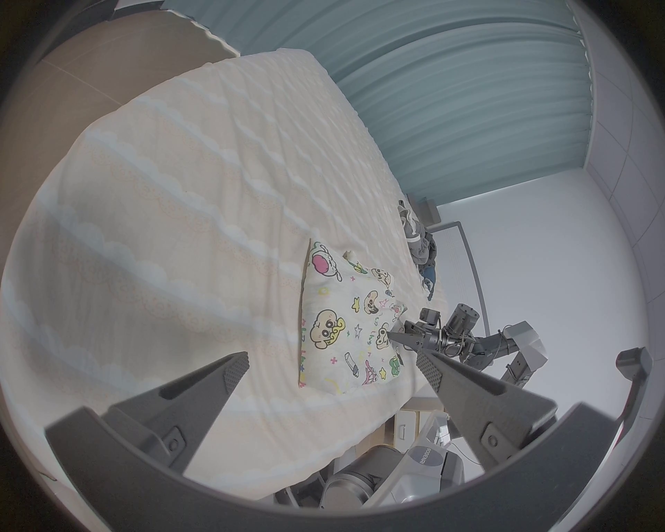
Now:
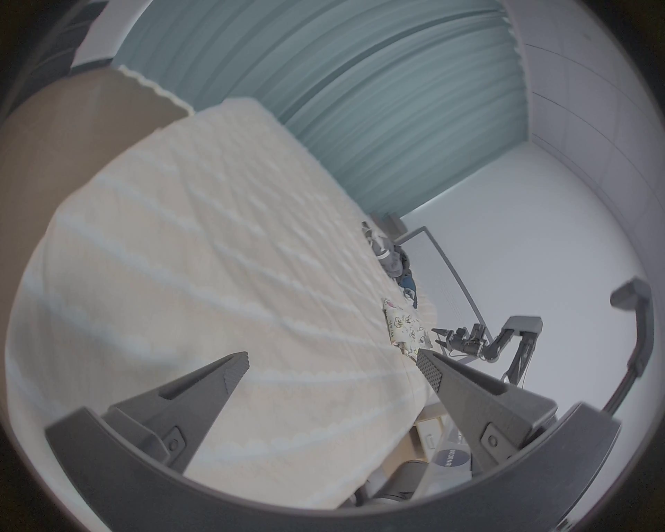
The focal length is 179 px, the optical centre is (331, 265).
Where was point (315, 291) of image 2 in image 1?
[343, 256]
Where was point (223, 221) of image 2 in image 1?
[265, 163]
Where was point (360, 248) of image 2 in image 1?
[393, 225]
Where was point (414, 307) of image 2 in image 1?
[428, 299]
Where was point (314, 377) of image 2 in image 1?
hidden
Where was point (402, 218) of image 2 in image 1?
[438, 207]
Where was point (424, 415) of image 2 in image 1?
[406, 406]
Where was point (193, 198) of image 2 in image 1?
[238, 134]
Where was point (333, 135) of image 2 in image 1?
[387, 105]
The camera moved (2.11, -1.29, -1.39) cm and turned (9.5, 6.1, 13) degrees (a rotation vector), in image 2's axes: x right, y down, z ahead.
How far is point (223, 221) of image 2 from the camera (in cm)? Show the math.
Match in image 1: (265, 163)
Lens distortion: too large to triangulate
Depth: about 24.9 cm
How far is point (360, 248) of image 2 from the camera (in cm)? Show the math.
Match in image 1: (393, 225)
Lens distortion: small
Without the rotation = (393, 225) rotated by (-9.5, -6.1, -13) degrees = (364, 246)
Shift in x = 364 - 360 = 4 px, too small to triangulate
Depth: about 77.4 cm
